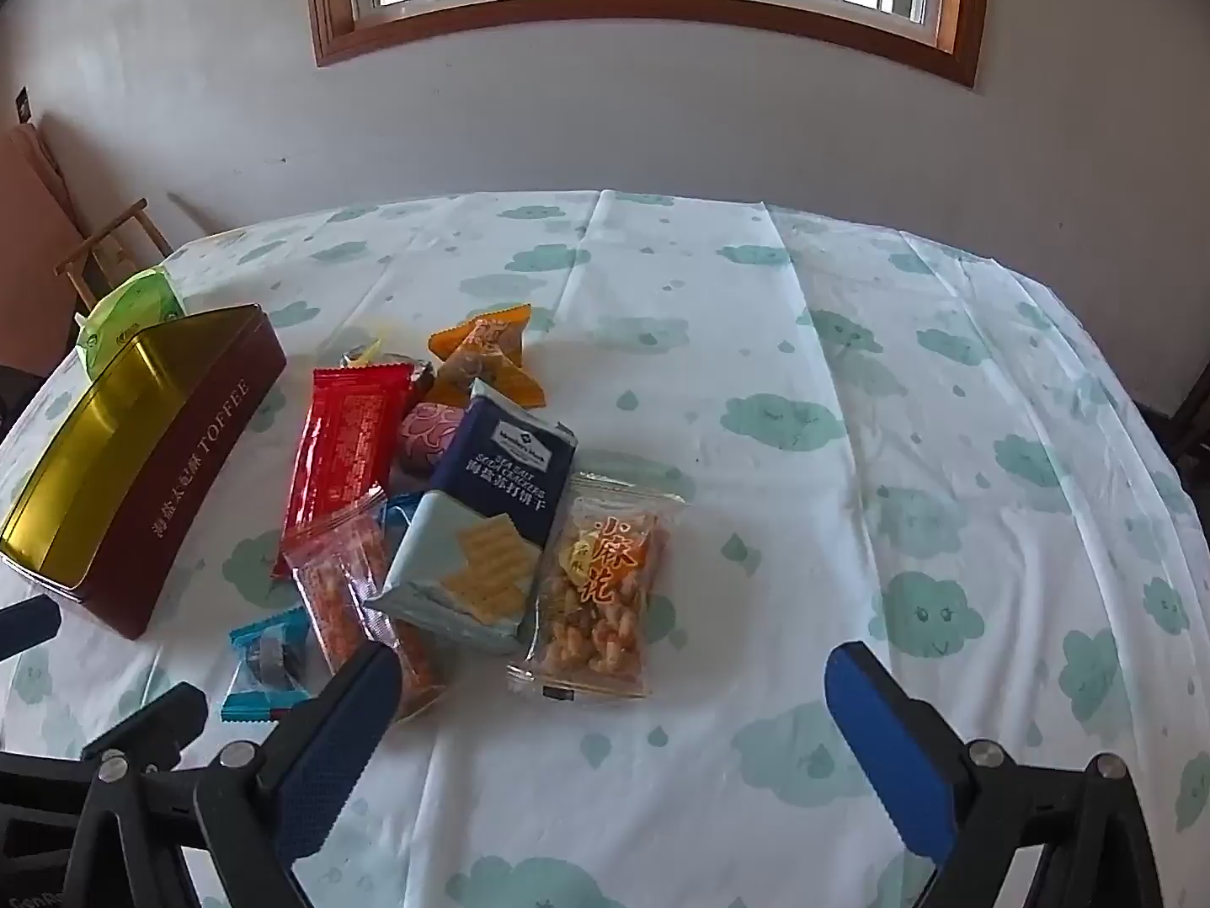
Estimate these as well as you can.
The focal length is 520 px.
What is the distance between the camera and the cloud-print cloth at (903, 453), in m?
0.262 meters
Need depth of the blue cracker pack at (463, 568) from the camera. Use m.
0.189 meters
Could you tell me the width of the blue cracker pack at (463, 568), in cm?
5.4 centimeters
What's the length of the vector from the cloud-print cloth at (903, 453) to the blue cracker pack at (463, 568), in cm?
24.0 centimeters
